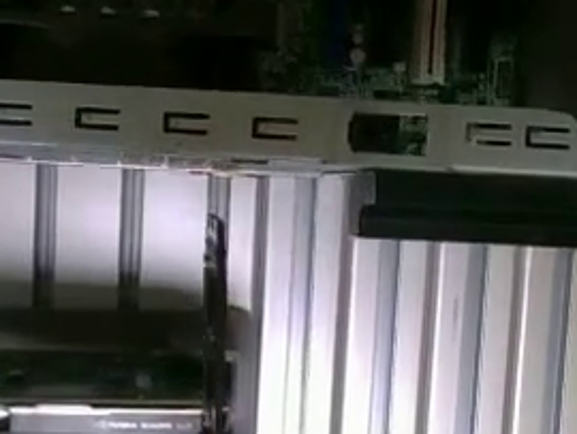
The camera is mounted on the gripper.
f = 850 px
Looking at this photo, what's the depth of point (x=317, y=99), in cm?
Around 21.5 cm.
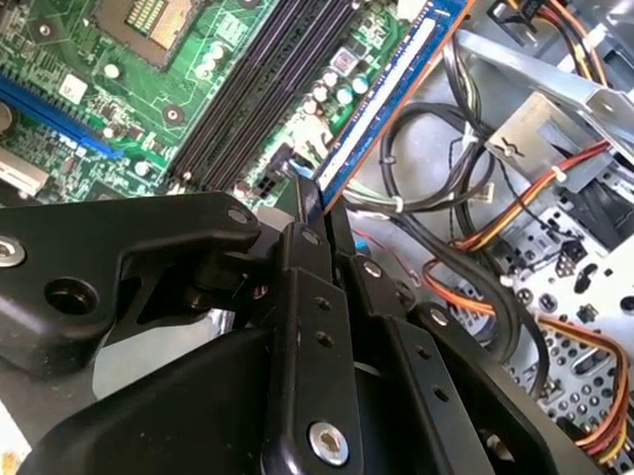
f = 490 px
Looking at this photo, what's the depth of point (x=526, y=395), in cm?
Around 10.1 cm.
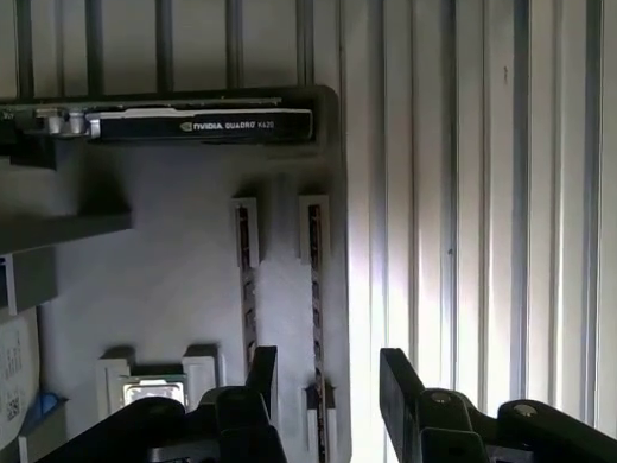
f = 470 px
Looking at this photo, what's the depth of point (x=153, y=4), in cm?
Around 24.9 cm.
